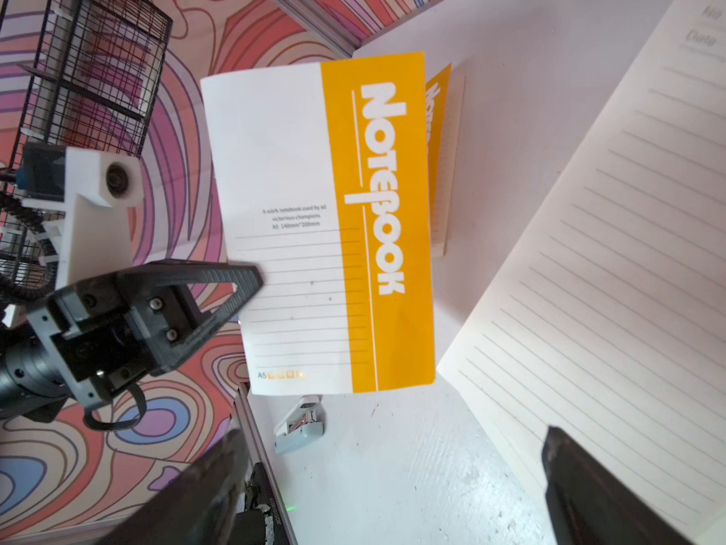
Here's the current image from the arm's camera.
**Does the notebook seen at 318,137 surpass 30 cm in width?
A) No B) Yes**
A

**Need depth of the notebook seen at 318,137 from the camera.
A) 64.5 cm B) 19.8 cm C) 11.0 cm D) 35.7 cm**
B

